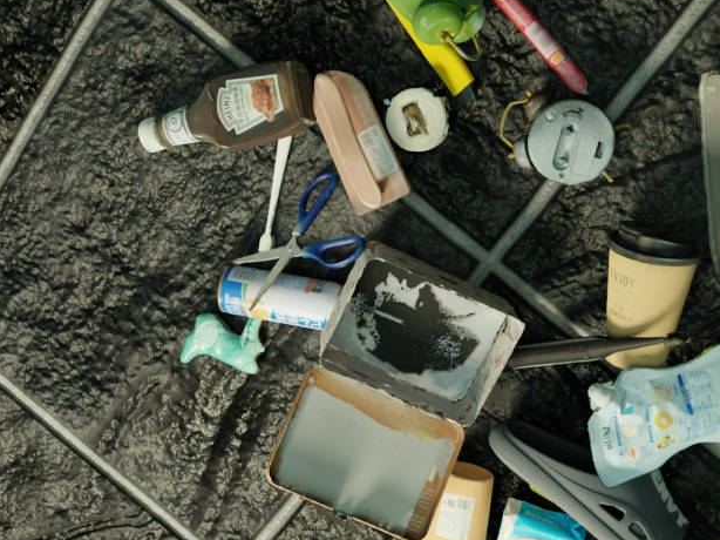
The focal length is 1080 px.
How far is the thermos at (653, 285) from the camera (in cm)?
104.9
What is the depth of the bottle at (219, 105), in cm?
112.5
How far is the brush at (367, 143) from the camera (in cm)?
108.7
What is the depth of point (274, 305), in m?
1.133
